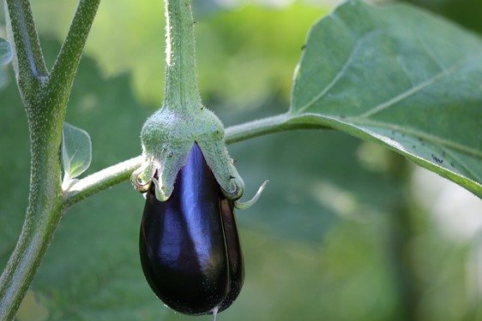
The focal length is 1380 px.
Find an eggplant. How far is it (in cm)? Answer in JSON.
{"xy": [192, 242], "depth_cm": 65.7}
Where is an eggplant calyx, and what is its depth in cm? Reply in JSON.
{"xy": [177, 148], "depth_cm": 68.1}
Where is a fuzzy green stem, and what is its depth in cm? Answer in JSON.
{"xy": [135, 162], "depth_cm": 70.2}
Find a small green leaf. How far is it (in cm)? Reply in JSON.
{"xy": [75, 151], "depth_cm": 71.8}
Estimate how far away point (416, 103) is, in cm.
83.8
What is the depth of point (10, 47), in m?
0.702
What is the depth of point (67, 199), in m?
0.698
